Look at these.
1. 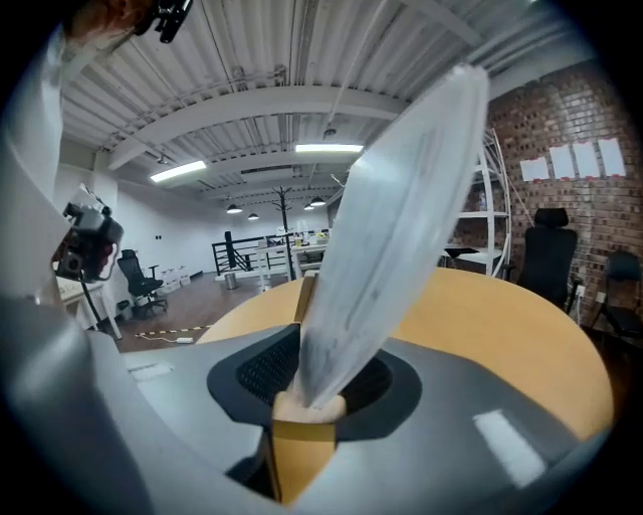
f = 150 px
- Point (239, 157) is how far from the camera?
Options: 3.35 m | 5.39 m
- 3.35 m
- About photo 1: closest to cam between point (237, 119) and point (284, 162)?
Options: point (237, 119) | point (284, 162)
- point (237, 119)
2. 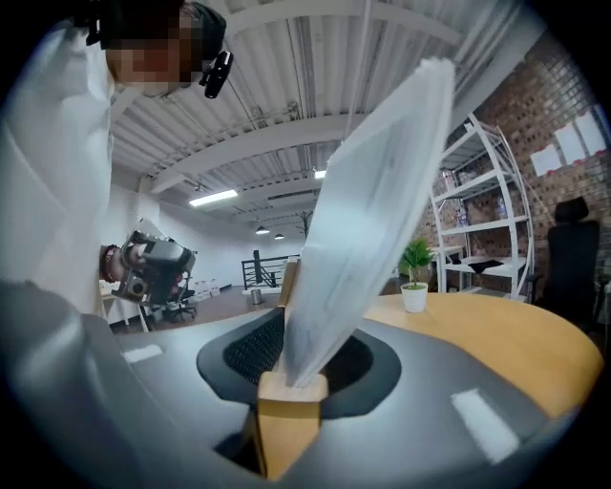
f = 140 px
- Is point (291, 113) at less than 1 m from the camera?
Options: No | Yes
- No
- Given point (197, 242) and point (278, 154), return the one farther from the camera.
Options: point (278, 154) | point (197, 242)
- point (197, 242)
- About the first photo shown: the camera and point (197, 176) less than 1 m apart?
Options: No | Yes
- No
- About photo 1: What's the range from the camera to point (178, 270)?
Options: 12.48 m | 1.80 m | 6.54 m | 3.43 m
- 3.43 m
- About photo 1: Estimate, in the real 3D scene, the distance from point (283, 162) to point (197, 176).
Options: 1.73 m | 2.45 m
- 2.45 m
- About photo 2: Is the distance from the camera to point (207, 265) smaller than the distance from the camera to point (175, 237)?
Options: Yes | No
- No
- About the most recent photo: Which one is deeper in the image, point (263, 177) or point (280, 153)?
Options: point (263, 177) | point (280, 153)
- point (263, 177)
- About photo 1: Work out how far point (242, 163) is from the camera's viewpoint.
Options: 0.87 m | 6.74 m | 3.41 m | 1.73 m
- 3.41 m
